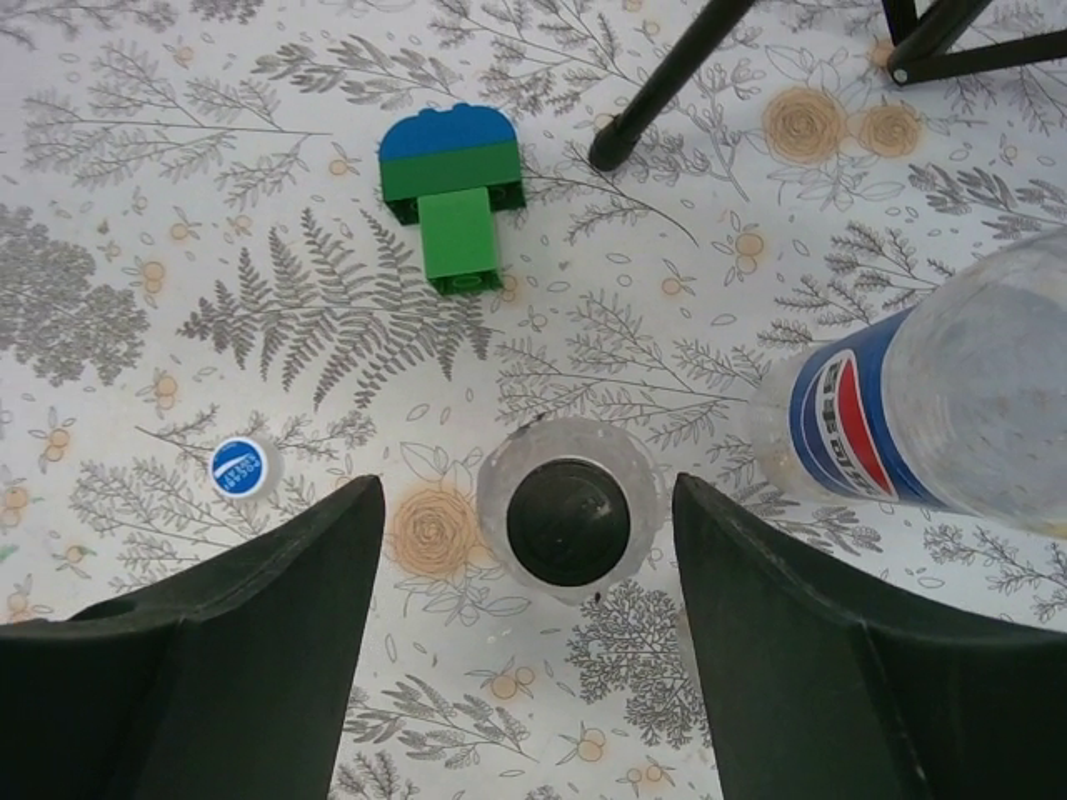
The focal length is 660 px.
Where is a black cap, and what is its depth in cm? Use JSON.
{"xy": [569, 512], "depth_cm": 15.0}
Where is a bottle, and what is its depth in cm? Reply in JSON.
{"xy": [936, 409], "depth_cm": 14.6}
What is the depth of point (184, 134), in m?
0.337
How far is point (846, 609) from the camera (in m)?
0.075
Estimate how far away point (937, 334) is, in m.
0.146
